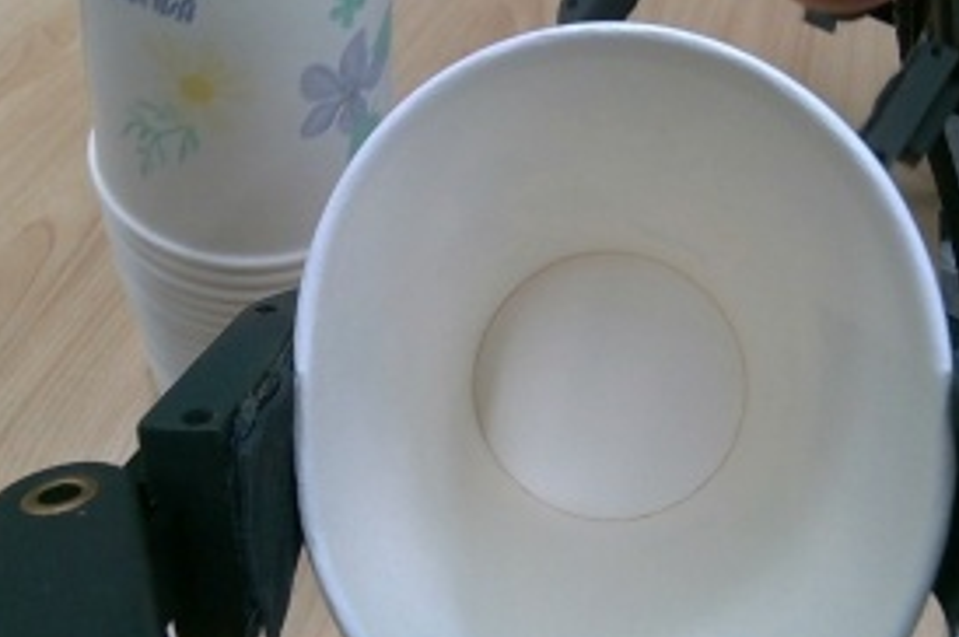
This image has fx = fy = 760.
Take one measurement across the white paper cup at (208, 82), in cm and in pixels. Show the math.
Physical size ≈ 5.8 cm
Opposite edges: (89, 82), (386, 82)
Size in the image = 386 - 89 = 297 px
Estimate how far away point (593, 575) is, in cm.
10.0
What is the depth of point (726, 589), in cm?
9.2
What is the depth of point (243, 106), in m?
0.14
